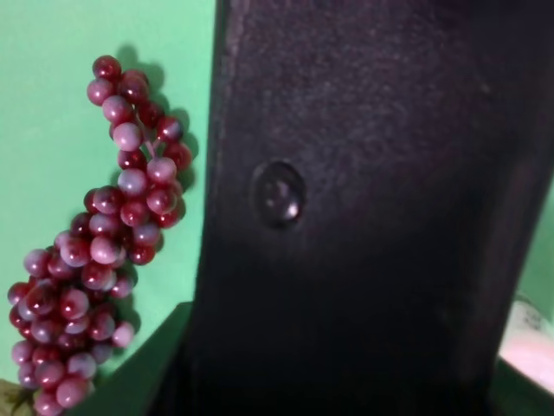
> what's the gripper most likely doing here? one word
Grasping
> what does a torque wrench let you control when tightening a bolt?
It lets you control how much torque is applied to the bolt.
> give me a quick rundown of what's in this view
A large dark object with a small round shiny stud on it fills the middle and right of the view. To its left is a cluster of glossy red and purple berry-like balls on a green surface. Part of something whitish-pink shows at the lower right edge.
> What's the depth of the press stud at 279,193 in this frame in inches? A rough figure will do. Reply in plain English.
Its depth is about 3 inches.
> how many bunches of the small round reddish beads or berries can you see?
There is one bunch.
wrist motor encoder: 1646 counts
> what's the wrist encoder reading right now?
The wrist motor encoder reads 1646 counts.
